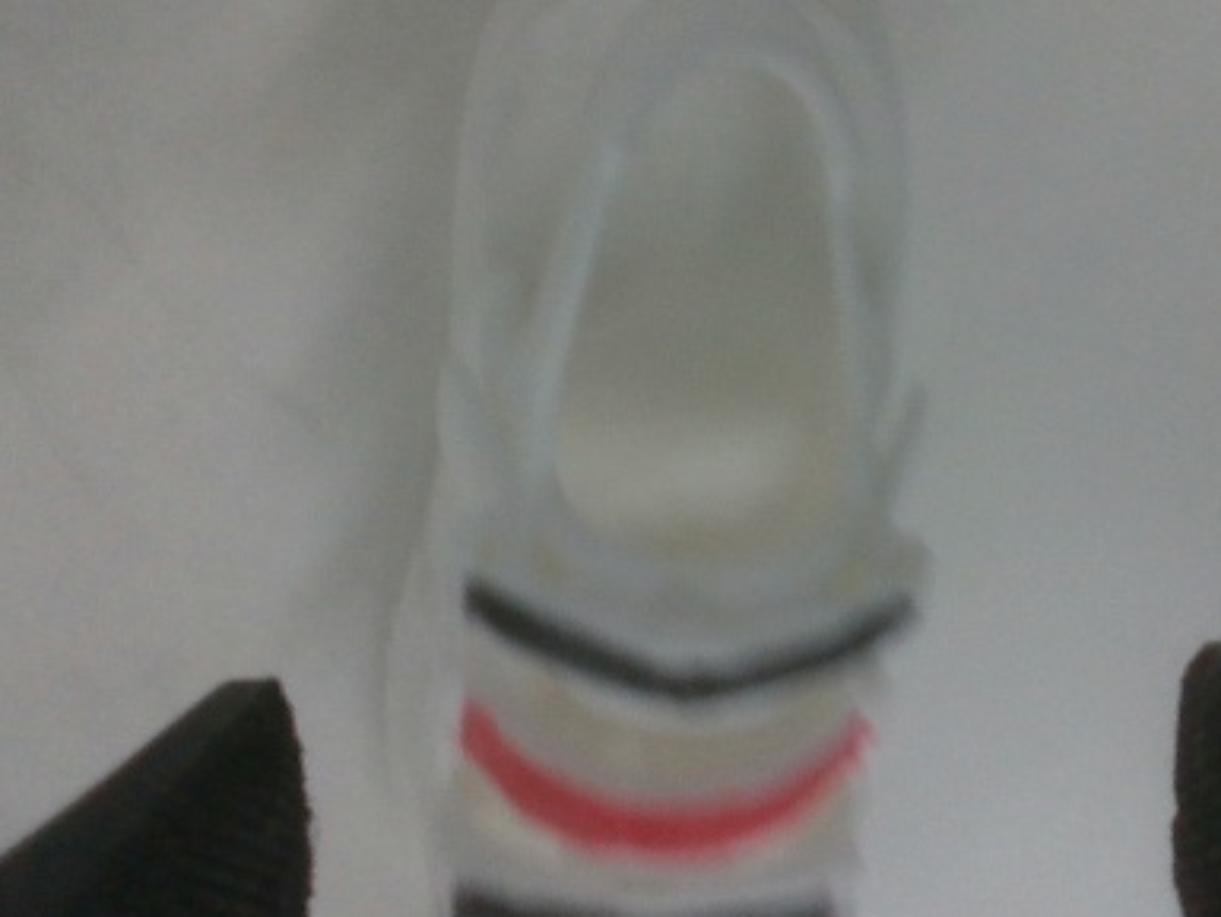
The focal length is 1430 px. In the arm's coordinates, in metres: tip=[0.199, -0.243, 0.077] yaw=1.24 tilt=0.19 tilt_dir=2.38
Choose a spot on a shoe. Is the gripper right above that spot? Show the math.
Shoe: pixel (683, 436)
Going straight down, the gripper lands at: (755, 722)
Error right in the image ≈ -0.004 m
Error up in the image ≈ 0.021 m
Image right, in the arm's axes = (cos(yaw), sin(yaw)) = (cos(1.24), sin(1.24)) = (0.325, 0.946)
Image up, in the arm's axes = (-sin(yaw), cos(yaw)) = (-0.946, 0.325)
Move = error right × image right + error up × image up = -0.004 × (0.325, 0.946) + 0.021 × (-0.946, 0.325) = (-0.021, 0.003) m
Target = tip + move = (0.199, -0.243) + (-0.021, 0.003) = (0.178, -0.240) m
Distance to move = √((-0.021)² + 0.003²) = 0.021 m
Lined up (within 0.02 m)? 0.021 ≥ 0.02, so no
